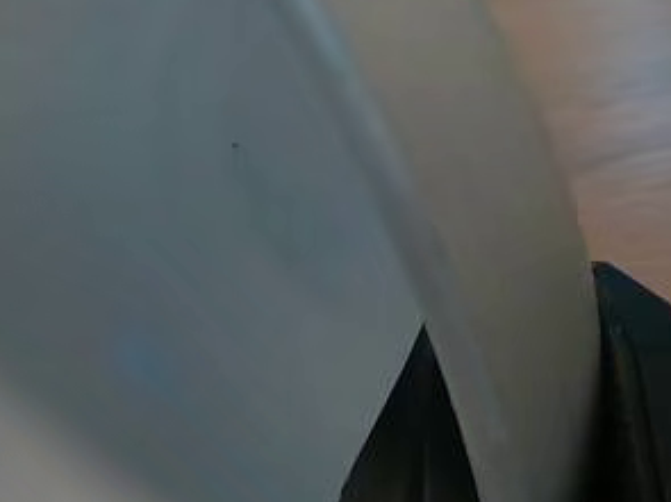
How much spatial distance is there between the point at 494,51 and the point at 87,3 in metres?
0.081

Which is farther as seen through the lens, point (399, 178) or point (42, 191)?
point (42, 191)

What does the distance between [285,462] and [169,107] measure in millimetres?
61

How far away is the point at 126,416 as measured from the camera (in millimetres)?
168

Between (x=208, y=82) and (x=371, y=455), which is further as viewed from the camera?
(x=208, y=82)

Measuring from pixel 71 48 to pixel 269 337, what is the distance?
0.056 m

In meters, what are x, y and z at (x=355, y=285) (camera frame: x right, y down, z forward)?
(0.004, 0.005, 0.145)

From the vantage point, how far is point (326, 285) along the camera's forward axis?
5.88 inches

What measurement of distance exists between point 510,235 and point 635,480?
2.1 centimetres

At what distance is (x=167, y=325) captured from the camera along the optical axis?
0.166 m

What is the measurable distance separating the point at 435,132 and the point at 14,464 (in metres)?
0.129

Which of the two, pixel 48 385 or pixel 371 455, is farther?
pixel 48 385

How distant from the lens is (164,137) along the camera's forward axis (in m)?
0.154

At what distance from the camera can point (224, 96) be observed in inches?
5.68

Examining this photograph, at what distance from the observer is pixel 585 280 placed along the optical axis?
8.1 centimetres

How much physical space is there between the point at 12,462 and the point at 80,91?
0.065 meters

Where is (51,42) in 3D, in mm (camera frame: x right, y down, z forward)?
(-44, -33, 146)

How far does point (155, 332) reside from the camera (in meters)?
0.167

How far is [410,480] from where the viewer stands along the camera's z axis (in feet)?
0.234

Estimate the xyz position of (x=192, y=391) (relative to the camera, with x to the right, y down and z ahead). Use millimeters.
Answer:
(-24, 24, 165)

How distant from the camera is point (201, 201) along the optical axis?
0.157 meters
